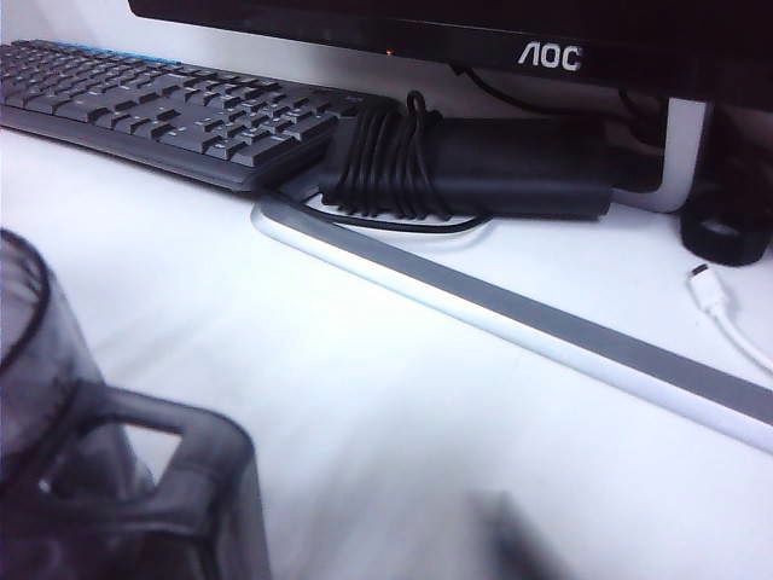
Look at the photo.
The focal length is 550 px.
Estimate the left/right move needed to align the gripper with the keyboard located at (237, 132). Roughly is fine.
Answer: 9 centimetres left
Tell me how much farther the gripper must advance to line up with the keyboard located at (237, 132). Roughly is fine.
Answer: 26 centimetres
